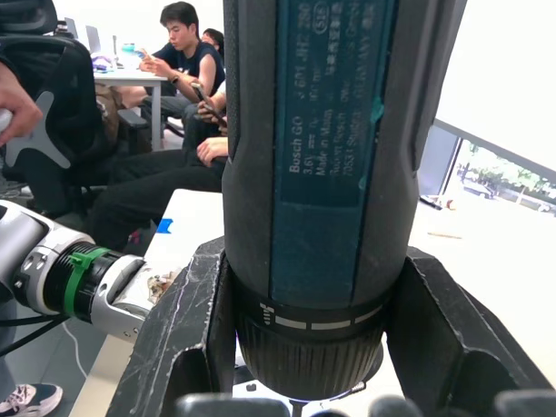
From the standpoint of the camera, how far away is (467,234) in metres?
0.58

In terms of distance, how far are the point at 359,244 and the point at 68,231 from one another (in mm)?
291

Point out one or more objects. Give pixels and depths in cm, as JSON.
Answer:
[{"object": "collar", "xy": [310, 351], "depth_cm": 7.3}]

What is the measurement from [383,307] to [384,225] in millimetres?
23

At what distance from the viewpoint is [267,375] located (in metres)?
0.08

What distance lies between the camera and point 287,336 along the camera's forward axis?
72 millimetres

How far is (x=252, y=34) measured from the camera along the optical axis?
5.5cm

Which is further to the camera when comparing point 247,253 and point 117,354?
point 117,354

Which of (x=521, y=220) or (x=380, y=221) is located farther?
(x=521, y=220)

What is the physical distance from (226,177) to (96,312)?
240mm

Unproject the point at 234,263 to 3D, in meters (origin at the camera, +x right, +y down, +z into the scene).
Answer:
(-0.009, 0.011, 0.072)

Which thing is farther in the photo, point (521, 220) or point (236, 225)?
point (521, 220)

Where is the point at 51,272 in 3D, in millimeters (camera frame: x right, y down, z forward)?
(-166, 47, 260)

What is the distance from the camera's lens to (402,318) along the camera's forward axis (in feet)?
0.25

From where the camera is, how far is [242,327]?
8.0 centimetres

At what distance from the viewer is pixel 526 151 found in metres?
0.86

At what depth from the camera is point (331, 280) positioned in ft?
0.21

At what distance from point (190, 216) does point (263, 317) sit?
19.04 inches
